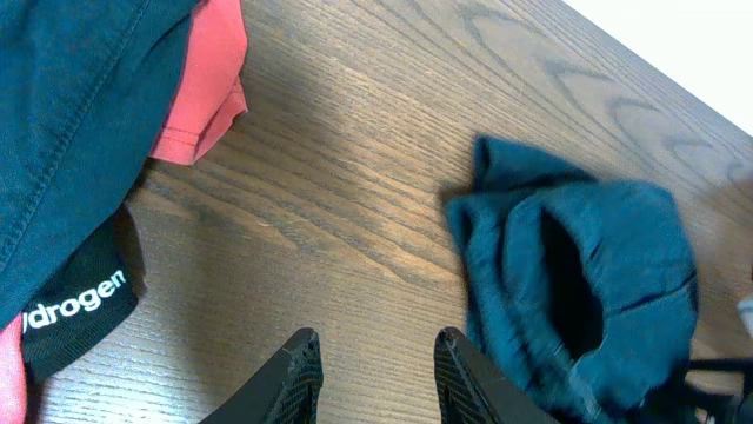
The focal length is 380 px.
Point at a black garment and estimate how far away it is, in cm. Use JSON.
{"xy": [82, 304], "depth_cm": 16.3}
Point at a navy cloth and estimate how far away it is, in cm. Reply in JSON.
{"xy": [573, 246], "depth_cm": 31.3}
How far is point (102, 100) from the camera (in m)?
0.17
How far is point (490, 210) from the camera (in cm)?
29.2
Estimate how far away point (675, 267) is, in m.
0.34
